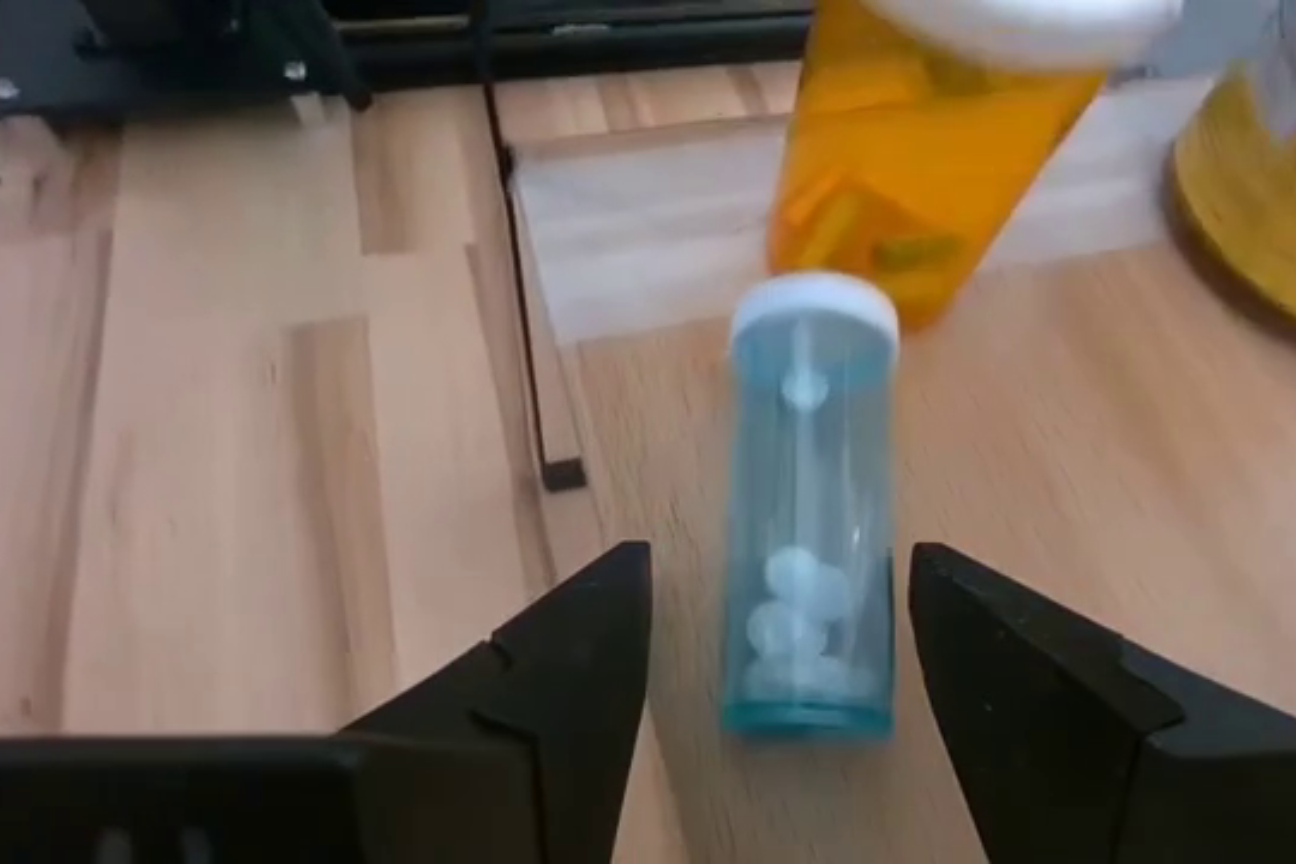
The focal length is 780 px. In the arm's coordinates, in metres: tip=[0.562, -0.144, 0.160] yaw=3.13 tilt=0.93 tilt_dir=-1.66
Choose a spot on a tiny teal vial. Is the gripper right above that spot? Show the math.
Tiny teal vial: at (810, 541)
Where the gripper would land: (797, 568)
Offset right in the picture ≈ 0.001 m
Offset up in the picture ≈ 0.001 m
Picture right, in the arm's axes = (cos(yaw), sin(yaw)) = (cos(3.13), sin(3.13)) = (-1.000, 0.012)
Picture up, in the arm's axes = (-sin(yaw), cos(yaw)) = (-0.012, -1.000)
Move = offset right · picture right + offset up · picture up = 0.001 · (-1.000, 0.012) + 0.001 · (-0.012, -1.000) = (-0.001, -0.001) m
Target = tip + move = (0.562, -0.144) + (-0.001, -0.001) = (0.561, -0.145) m
Length of the move = √((-0.001)² + (-0.001)²) = 0.001 m
Lined up (within 0.02 m)? 0.001 < 0.02, so yes
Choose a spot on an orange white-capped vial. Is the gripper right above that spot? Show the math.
Orange white-capped vial: at (918, 157)
Where the gripper would land: (797, 568)
Offset right in the picture ≈ 0.012 m
Offset up in the picture ≈ 0.046 m
Picture right, in the arm's axes = (cos(yaw), sin(yaw)) = (cos(3.13), sin(3.13)) = (-1.000, 0.012)
Picture up, in the arm's axes = (-sin(yaw), cos(yaw)) = (-0.012, -1.000)
Move = offset right · picture right + offset up · picture up = 0.012 · (-1.000, 0.012) + 0.046 · (-0.012, -1.000) = (-0.013, -0.046) m
Target = tip + move = (0.562, -0.144) + (-0.013, -0.046) = (0.549, -0.190) m
Length of the move = √((-0.013)² + (-0.046)²) = 0.048 m
Lined up (within 0.02 m)? 0.048 ≥ 0.02, so no
